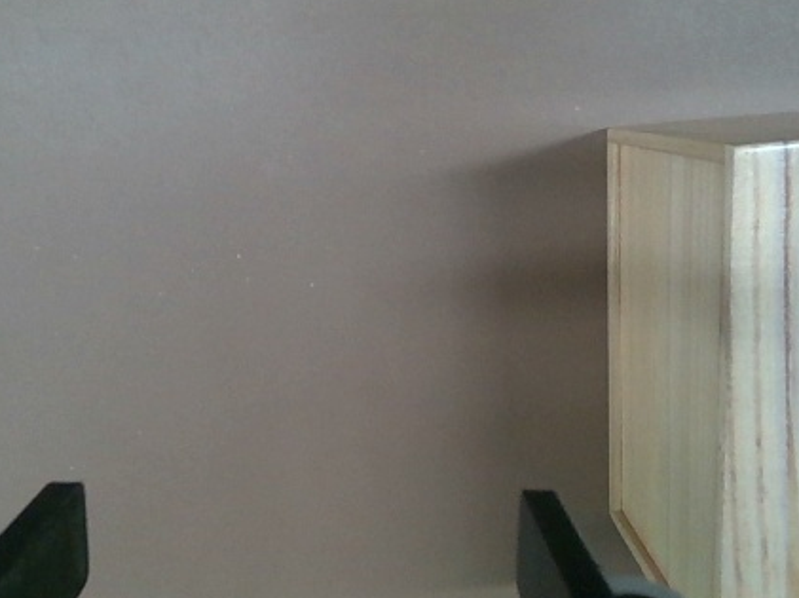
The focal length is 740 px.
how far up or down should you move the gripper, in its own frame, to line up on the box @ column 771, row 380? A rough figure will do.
The gripper should go 3cm down.
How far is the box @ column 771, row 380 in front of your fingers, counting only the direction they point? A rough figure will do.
Something like 25cm.
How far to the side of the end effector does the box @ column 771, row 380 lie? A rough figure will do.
For the box @ column 771, row 380: 25cm to the right.
